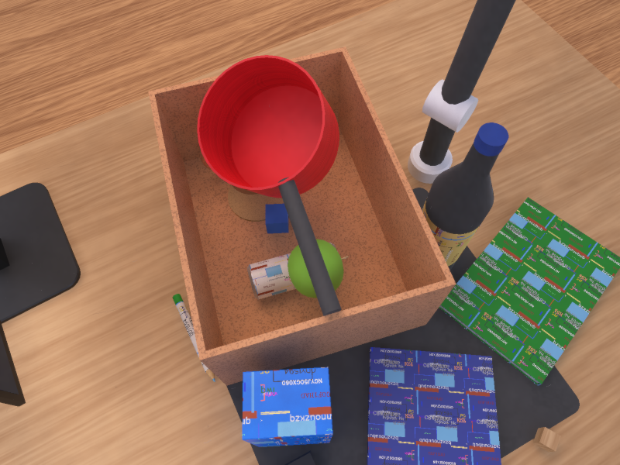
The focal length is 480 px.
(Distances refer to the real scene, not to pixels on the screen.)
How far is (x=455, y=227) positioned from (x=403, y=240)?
10.0 cm

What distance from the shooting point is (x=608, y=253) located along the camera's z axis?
2.407ft

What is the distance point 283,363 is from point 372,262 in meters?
0.21

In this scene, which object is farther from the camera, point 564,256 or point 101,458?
point 564,256

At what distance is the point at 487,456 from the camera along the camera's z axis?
0.61 metres

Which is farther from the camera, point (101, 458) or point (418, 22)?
point (418, 22)

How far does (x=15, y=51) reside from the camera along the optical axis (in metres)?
1.93

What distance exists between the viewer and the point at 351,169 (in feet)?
2.69

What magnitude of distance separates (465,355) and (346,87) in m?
0.44

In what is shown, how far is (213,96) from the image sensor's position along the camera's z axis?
0.62 metres

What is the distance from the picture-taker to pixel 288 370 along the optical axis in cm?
51.5

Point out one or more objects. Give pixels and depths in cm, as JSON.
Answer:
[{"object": "pot", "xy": [272, 142], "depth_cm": 68.2}, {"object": "box", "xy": [287, 407], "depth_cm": 49.8}, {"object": "book", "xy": [532, 289], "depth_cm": 70.9}, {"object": "block", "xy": [276, 218], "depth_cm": 73.6}]

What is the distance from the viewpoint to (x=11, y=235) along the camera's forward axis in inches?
30.16

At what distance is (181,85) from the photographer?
0.69m

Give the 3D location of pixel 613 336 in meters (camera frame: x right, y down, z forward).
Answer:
(0.441, 0.151, 0.690)

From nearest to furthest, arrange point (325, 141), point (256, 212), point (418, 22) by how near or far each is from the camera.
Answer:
1. point (325, 141)
2. point (256, 212)
3. point (418, 22)

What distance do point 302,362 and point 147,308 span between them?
0.817 ft

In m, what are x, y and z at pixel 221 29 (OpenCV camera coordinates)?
(-0.368, -0.843, 1.968)
